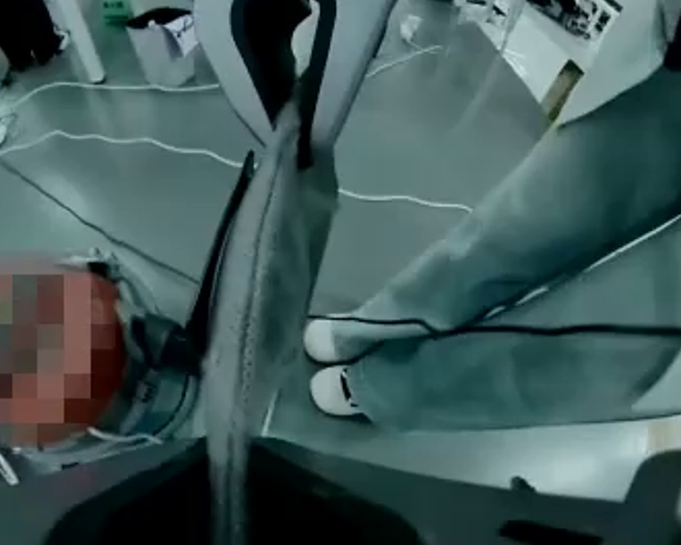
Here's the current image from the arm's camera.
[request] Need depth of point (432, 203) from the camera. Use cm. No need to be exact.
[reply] 113 cm or so.
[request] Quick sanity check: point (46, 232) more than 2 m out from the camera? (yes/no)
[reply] no
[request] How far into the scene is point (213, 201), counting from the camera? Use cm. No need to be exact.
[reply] Maybe 91 cm.
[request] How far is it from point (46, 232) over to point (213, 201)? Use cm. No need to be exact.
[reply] I get 59 cm.
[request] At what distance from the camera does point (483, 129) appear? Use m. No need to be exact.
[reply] About 1.44 m from the camera.
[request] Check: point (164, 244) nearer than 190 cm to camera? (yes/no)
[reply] yes
